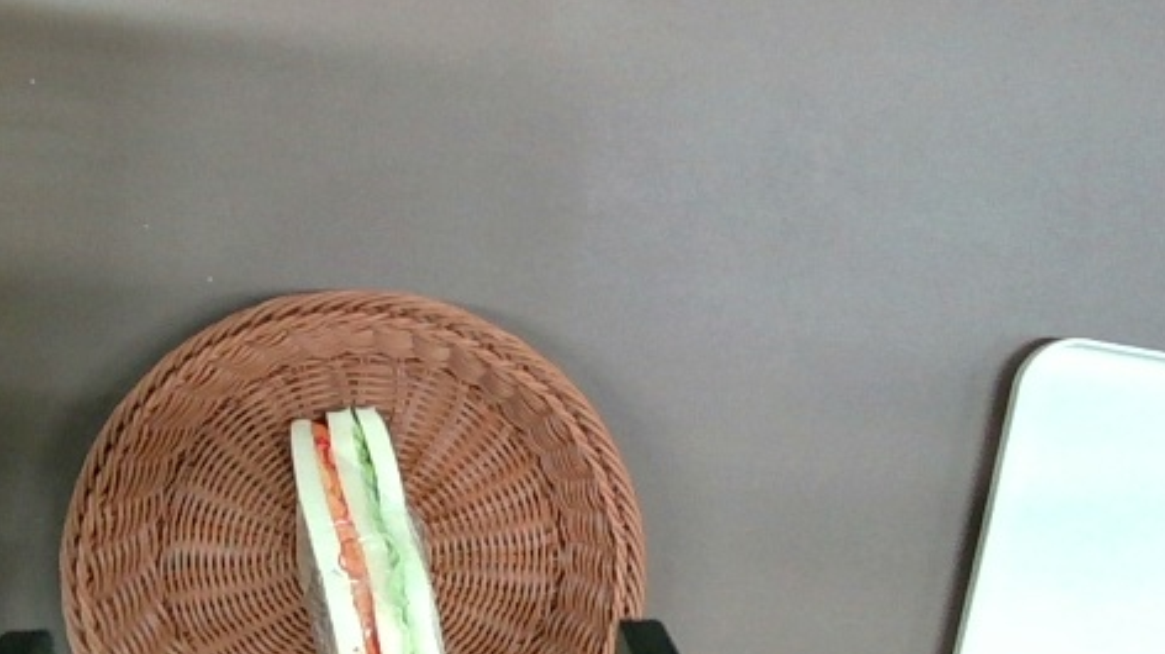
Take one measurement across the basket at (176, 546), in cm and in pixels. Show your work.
Actual size: about 29.3 cm
Edges: (60, 571), (642, 571)
Apparent size = 642 - 60 = 582 px
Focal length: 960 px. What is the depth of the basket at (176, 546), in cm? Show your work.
Distance = focal length * actual size / apparent size = 960 * 29.3 / 582 = 48.3 cm
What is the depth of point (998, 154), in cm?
53.9
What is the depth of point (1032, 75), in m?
0.536
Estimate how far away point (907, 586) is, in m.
0.557
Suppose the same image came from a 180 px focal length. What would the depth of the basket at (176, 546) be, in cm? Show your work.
Distance = focal length * actual size / apparent size = 180 * 29.3 / 582 = 9.1 cm
